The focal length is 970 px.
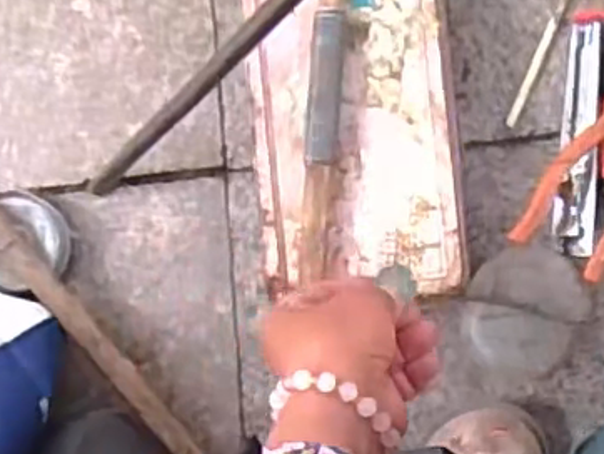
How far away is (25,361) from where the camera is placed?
1.918 ft

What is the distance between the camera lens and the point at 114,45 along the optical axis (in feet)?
2.112

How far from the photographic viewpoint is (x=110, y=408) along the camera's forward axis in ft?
2.060

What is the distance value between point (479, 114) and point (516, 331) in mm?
134

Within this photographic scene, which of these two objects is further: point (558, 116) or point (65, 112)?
point (65, 112)

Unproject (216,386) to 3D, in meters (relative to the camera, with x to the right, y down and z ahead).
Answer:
(-0.053, 0.100, 0.612)

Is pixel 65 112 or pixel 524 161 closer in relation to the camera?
pixel 524 161

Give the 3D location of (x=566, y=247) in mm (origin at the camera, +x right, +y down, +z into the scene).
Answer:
(154, 12, 550)

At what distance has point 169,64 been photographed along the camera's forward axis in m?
0.635

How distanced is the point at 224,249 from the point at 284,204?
0.072 meters

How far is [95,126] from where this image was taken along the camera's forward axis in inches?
25.38

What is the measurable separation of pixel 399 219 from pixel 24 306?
23.9cm

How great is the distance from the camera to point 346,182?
0.554 meters

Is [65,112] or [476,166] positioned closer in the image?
[476,166]

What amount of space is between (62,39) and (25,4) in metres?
0.033

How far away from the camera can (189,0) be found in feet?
2.083

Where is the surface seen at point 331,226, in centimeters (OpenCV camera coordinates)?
(1.7, 0.0, 55.1)

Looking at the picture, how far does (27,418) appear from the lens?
56.3 centimetres

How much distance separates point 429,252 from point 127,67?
23.7cm

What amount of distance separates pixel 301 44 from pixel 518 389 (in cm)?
23.9

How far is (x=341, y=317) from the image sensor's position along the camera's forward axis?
42.8cm
